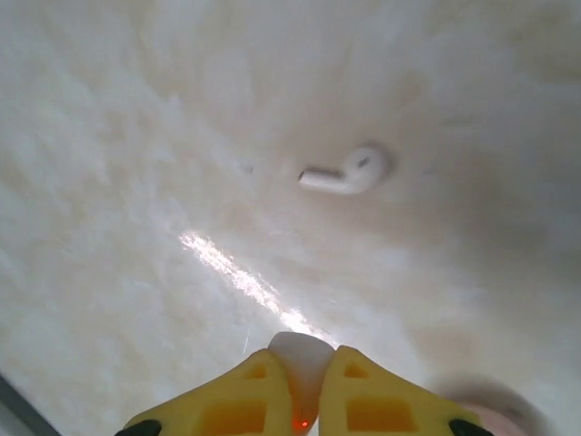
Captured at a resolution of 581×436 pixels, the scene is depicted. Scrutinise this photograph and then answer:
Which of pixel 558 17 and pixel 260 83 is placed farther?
pixel 260 83

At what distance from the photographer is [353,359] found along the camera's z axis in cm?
8.4

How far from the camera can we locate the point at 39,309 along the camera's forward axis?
215mm

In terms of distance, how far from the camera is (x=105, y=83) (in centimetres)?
18.9

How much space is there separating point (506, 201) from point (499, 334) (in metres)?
0.050

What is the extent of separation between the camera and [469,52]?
5.62 inches

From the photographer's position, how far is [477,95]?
5.64 inches

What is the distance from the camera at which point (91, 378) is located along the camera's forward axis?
20.9 cm

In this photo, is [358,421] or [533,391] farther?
[533,391]

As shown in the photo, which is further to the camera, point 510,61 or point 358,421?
point 510,61

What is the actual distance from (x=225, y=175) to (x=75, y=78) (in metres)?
0.089

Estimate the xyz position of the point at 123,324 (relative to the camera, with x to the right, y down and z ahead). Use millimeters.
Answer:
(-81, 51, 200)

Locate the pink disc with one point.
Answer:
(491,425)

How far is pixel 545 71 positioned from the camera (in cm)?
13.6

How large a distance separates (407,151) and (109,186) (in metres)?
0.135

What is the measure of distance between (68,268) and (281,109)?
5.28 inches

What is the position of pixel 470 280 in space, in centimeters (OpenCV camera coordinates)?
(6.7, 2.3, 15.0)

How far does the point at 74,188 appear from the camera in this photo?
0.200 metres
